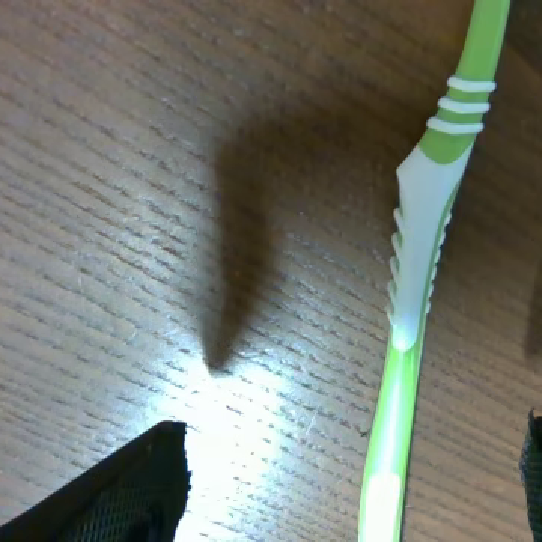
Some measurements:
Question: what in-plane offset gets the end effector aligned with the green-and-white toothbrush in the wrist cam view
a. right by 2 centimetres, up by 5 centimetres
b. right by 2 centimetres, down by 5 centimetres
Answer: a

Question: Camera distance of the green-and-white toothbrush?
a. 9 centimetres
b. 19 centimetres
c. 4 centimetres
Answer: a

